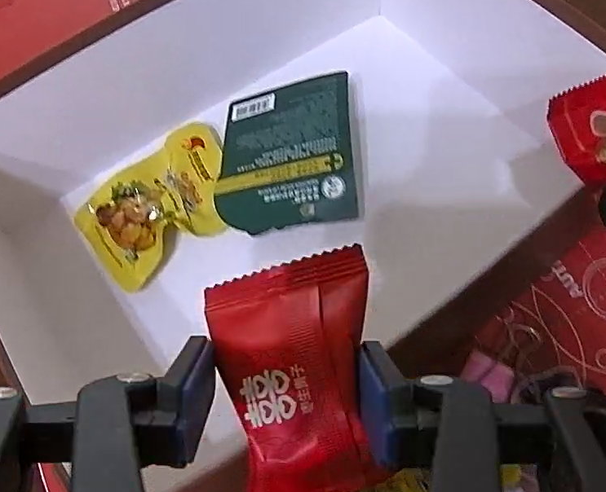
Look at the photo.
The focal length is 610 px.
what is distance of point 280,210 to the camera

35.1 centimetres

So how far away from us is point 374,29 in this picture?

44.2 centimetres

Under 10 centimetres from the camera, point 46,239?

no

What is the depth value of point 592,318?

32.6 centimetres

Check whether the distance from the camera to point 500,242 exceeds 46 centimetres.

no

